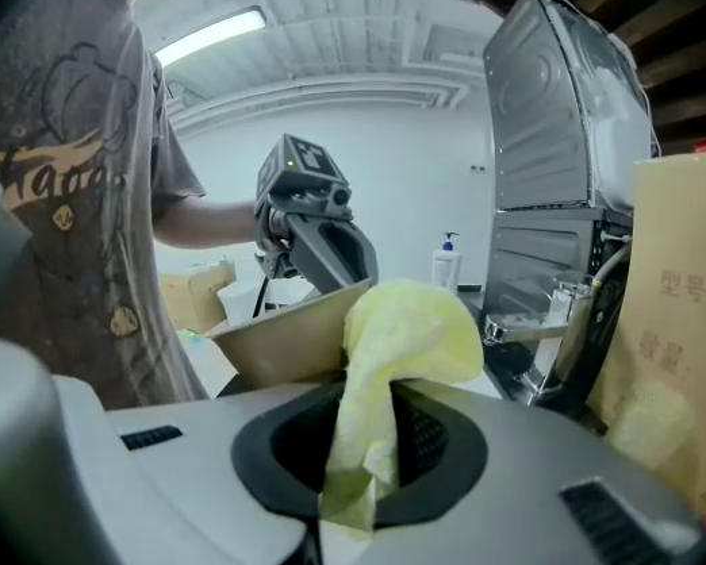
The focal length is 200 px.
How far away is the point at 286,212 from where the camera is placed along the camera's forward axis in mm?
175

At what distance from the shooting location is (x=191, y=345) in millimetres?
1809

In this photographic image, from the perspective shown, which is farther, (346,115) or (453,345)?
(346,115)

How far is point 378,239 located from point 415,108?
5.183ft

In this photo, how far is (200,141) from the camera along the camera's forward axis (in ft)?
6.710

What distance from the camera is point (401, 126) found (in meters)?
1.837

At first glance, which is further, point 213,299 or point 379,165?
point 213,299

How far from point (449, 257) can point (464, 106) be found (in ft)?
8.033

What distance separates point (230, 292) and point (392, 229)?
6.461 feet

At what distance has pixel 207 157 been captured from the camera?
2.112 m

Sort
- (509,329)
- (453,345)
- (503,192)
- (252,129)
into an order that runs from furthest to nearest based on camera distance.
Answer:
1. (252,129)
2. (503,192)
3. (509,329)
4. (453,345)

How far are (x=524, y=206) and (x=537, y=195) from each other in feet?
0.247

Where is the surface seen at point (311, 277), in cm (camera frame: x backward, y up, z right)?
(-16.9, 0.4, -3.4)

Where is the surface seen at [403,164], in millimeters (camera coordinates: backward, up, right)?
(-1964, 1285, 545)

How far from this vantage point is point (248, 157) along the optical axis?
2081 mm

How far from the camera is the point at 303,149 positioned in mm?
191

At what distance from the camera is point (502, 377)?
258 mm

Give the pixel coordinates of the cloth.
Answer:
(395,331)
